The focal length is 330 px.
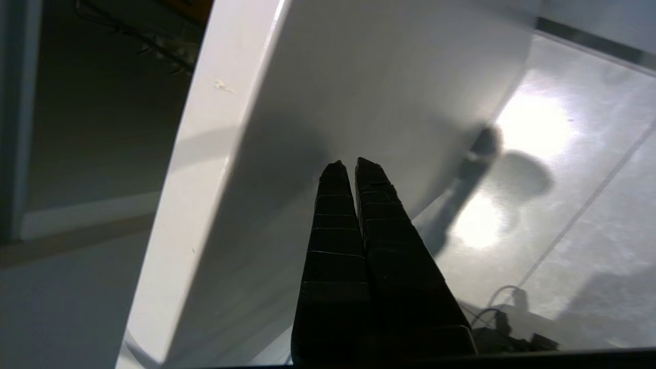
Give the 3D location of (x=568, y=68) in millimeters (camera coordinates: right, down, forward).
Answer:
(441, -222, 599)

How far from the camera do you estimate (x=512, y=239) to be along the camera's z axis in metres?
0.690

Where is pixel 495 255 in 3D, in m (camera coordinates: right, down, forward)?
(0.362, 0.140, 0.710)

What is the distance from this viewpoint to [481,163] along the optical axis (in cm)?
69.1

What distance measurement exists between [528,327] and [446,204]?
0.309 metres

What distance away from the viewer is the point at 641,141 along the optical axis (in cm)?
56.6

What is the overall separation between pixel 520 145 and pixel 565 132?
74 mm

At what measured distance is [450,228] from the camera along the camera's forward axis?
2.442 feet

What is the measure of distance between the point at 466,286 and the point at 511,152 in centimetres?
31.0

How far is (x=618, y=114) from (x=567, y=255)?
0.903 ft

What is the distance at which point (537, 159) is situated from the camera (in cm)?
64.4

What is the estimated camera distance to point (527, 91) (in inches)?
24.92

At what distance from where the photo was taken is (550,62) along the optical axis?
0.609 meters

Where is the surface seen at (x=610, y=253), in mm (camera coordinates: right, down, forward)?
(528, 118, 614)

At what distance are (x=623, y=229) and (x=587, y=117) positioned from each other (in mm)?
215

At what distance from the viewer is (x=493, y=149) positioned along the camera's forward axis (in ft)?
2.224

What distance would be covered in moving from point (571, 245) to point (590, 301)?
0.115 metres

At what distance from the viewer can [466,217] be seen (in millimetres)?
728
